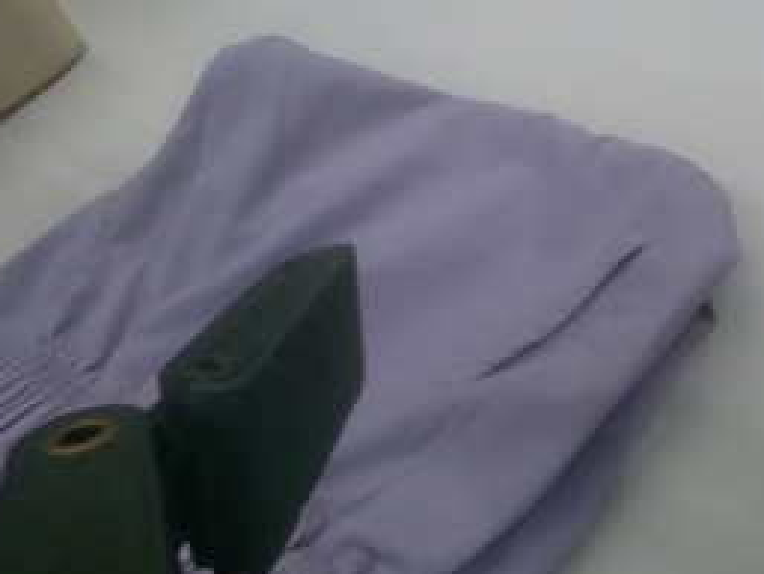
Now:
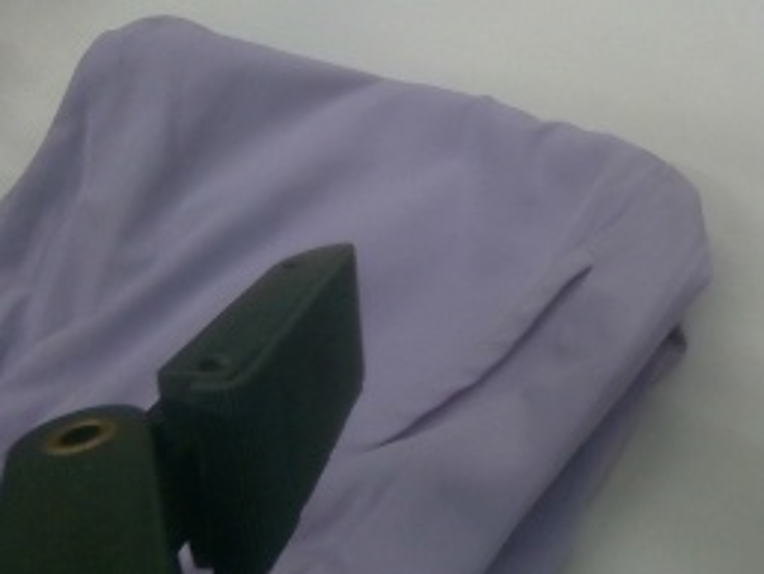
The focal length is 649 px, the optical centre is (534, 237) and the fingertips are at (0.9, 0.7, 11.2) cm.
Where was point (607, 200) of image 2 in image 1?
[655, 197]
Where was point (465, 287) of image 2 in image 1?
[530, 265]
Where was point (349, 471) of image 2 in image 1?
[442, 399]
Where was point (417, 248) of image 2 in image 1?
[488, 232]
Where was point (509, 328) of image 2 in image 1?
[574, 294]
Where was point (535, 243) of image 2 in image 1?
[592, 229]
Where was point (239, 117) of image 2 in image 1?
[334, 121]
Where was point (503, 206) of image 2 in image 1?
[563, 201]
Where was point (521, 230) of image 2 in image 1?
[579, 221]
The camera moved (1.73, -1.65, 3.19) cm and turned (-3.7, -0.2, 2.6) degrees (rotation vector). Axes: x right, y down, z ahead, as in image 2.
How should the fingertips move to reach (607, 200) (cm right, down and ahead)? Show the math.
In image 1: (655, 197)
Lens distortion: small
With the camera's turn undone = (655, 197) rotated by (3.7, 0.2, -2.6) degrees = (655, 149)
Shift in y = 149 − 200 = -51 px
Pixels from centre = 149 − 237 = -88 px
Depth = (focal length × move down − pixels from centre × move ahead) ÷ shift = (649 × (-1.65) − (-88) × 3.19) ÷ (-51) = (-1070.85 − (-280.72)) ÷ (-51) = -790.13 ÷ (-51) = 15.5 cm
Right of the camera = (x − centre x) × depth ÷ focal length = (607 − 534) × 15.5 ÷ 649 = 1.7 cm
Down from the camera = (y − centre y) × depth ÷ focal length = (200 − 237) × 15.5 ÷ 649 = -0.9 cm
Offset = (right, down, depth) − fingertips = (1.7, -0.9, 15.5) − (0.9, 0.7, 11.2) = (0.8, -1.6, 4.3) cm
Between the fingers? no
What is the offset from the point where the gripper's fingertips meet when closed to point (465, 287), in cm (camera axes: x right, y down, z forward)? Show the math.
In image 1: (530, 265)
Lens distortion: small
With the camera's turn undone = (530, 265) rotated by (3.7, 0.2, -2.6) degrees = (533, 223)
Shift in x = 533 − 465 = 68 px
Pixels from centre = 533 − 534 = -1 px
Depth = (focal length × move right − pixels from centre × move ahead) ÷ shift = (649 × 1.73 − (-1) × 3.19) ÷ 68 = (1122.77 − (-3.19)) ÷ 68 = 1125.96 ÷ 68 = 16.6 cm
Right of the camera = (x − centre x) × depth ÷ focal length = (465 − 534) × 16.6 ÷ 649 = -1.8 cm
Down from the camera = (y − centre y) × depth ÷ focal length = (287 − 237) × 16.6 ÷ 649 = 1.3 cm
Offset = (right, down, depth) − fingertips = (-1.8, 1.3, 16.6) − (0.9, 0.7, 11.2) = (-2.7, 0.6, 5.4) cm
Between the fingers? no
